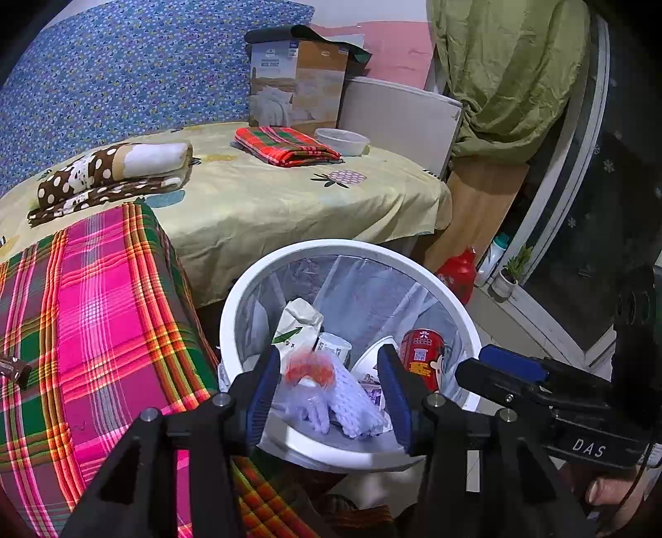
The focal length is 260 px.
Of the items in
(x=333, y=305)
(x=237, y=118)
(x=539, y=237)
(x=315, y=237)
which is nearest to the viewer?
(x=333, y=305)

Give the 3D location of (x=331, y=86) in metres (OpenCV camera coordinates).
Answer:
(0.017, -0.910, 0.907)

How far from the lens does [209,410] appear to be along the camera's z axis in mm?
69

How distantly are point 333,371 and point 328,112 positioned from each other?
1.188 m

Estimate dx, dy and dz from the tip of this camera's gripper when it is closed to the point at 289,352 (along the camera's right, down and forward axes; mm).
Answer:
(-44, 42, 155)

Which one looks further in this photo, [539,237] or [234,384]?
[539,237]

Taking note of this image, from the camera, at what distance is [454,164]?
0.859 meters

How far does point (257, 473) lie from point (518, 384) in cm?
15.6

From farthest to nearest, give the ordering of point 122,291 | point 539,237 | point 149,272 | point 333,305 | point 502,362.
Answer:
1. point 539,237
2. point 333,305
3. point 149,272
4. point 122,291
5. point 502,362

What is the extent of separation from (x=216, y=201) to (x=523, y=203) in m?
1.080

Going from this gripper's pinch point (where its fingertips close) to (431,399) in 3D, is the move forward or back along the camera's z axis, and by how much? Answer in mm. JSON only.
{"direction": "back", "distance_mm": 56}

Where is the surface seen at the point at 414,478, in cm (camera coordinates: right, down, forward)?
(23.4, 51.6, 51.3)

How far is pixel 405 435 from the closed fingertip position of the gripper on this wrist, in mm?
69

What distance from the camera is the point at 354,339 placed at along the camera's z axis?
1.105 ft

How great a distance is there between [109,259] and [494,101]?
41.81 inches

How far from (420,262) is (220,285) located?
2.947ft

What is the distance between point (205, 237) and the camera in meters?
0.429

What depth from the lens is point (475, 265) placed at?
92.2 cm

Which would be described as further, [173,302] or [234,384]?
[173,302]

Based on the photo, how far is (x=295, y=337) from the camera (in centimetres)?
29.3

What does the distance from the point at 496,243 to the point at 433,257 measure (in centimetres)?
29.3

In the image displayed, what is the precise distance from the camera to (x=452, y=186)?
90.6 centimetres

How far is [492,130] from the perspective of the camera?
648 mm

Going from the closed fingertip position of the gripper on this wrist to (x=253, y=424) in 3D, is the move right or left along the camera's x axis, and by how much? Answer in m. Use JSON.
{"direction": "left", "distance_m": 0.024}

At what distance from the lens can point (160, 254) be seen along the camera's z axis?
24.9 centimetres

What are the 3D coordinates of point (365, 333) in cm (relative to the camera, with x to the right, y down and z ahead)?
(5.0, 6.3, 33.1)
